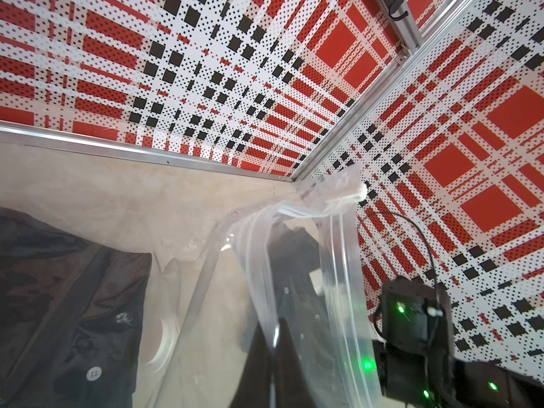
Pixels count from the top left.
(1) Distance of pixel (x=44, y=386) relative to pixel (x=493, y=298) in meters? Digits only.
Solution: 0.702
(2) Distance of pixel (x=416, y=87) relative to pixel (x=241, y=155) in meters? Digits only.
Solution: 0.471
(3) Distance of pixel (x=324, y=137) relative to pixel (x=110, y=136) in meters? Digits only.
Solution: 0.550
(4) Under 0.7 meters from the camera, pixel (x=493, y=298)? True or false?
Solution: true
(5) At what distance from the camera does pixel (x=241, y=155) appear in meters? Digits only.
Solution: 0.626
